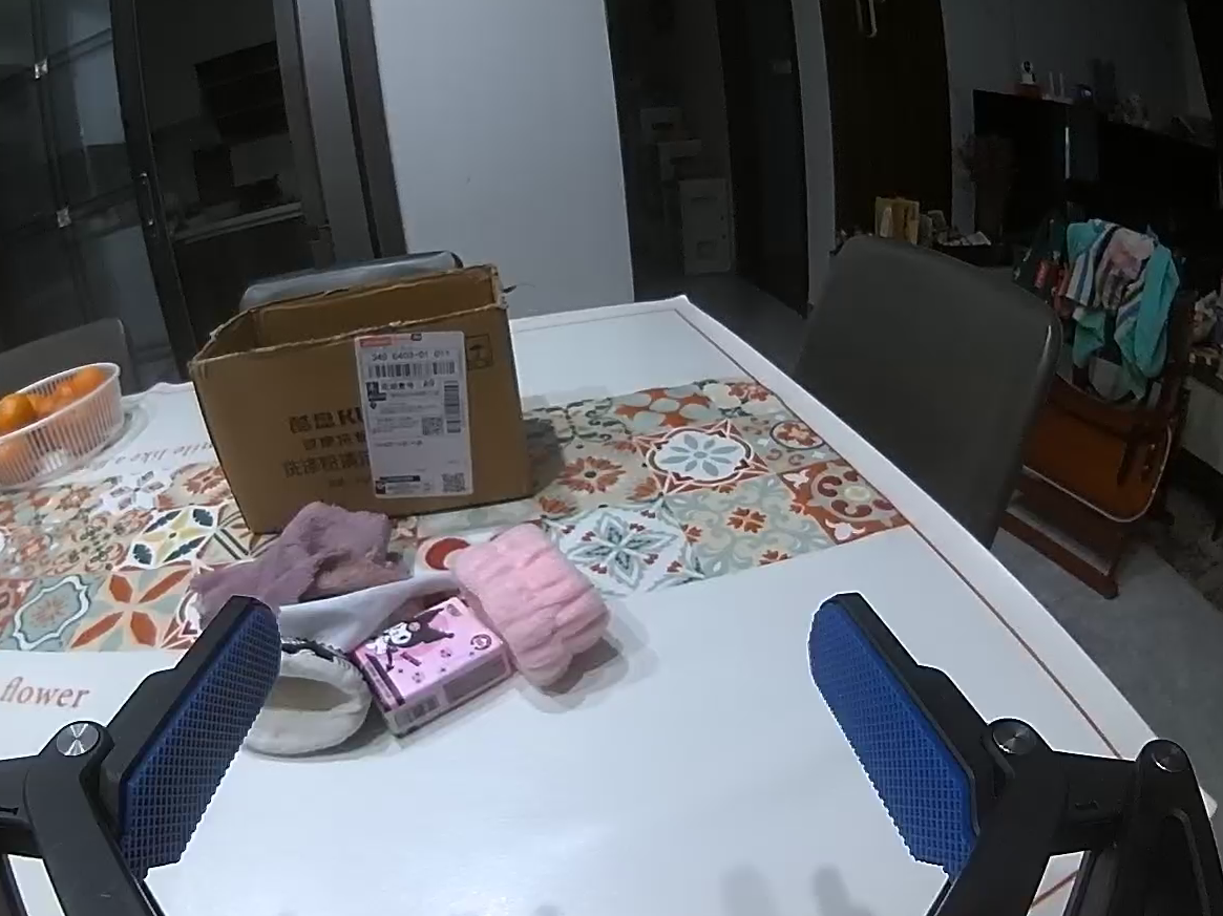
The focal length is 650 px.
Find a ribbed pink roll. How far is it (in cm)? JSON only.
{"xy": [519, 579], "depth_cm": 31.6}
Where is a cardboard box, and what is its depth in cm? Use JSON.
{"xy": [366, 400], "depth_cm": 43.4}
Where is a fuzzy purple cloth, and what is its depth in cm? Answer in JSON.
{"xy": [332, 551], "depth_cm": 34.6}
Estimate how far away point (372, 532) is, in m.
0.408
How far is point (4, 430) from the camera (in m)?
0.620
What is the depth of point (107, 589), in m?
0.418
